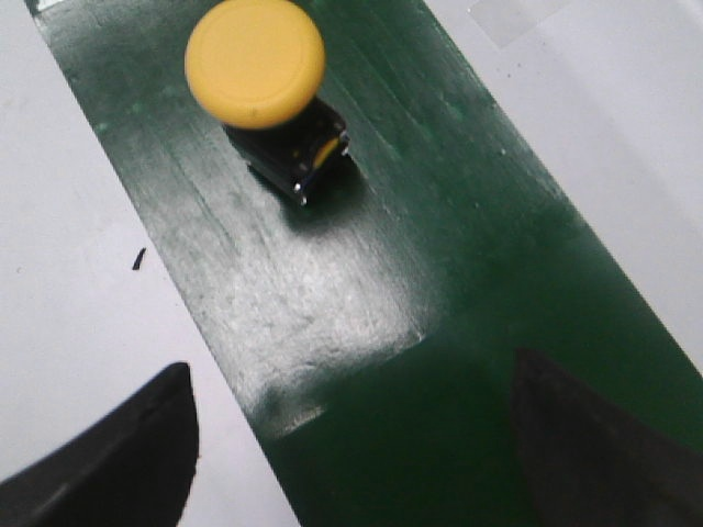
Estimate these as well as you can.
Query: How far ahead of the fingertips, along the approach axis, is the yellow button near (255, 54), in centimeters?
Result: approx. 5.7 cm
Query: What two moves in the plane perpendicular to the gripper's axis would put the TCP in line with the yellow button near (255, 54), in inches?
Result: left by 1.1 in / up by 2.7 in
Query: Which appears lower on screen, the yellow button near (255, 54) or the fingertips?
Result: the fingertips
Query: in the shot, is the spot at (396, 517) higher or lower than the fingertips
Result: lower
